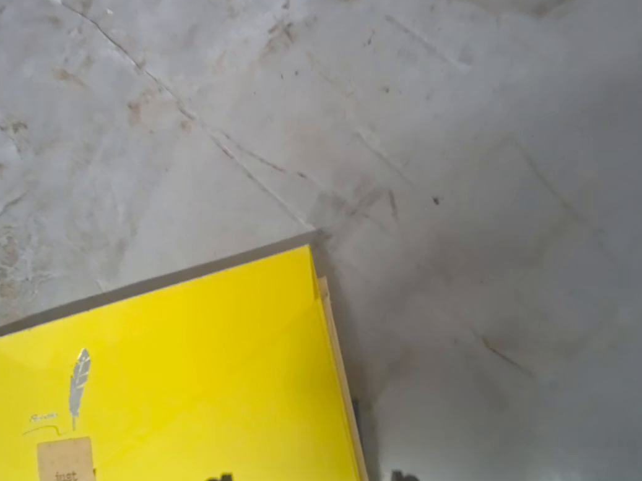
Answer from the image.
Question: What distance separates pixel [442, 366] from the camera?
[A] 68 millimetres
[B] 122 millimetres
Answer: [B]

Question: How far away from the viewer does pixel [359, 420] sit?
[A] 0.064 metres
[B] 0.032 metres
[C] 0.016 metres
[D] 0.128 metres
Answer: [D]

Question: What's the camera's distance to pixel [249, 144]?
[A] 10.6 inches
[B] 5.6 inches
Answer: [B]

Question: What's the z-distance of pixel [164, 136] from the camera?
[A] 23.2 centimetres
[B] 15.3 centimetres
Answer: [B]

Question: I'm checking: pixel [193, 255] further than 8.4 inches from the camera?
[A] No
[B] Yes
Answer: [A]

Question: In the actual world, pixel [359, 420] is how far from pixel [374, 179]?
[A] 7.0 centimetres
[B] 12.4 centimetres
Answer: [A]

